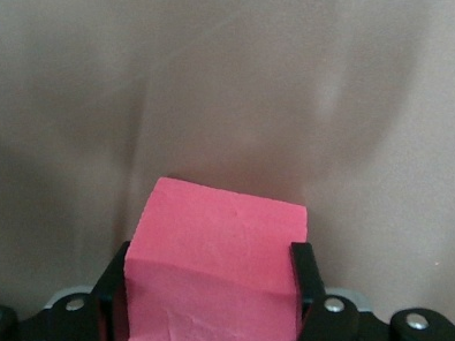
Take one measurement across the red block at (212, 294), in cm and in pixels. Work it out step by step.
Real size ≈ 5.2 cm
Endpoints: (127, 279), (297, 309)
Size in the image = √((297 − 127)² + (309 − 279)²) = 173 px
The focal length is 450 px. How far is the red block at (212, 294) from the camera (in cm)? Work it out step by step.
Depth = focal length × real size ÷ size in the image = 450 × 5.2 ÷ 173 = 13.5 cm
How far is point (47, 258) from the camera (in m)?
0.20
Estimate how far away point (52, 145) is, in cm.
18.6
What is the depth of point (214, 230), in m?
0.15
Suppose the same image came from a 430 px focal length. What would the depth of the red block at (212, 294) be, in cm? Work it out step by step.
Depth = focal length × real size ÷ size in the image = 430 × 5.2 ÷ 173 = 12.9 cm
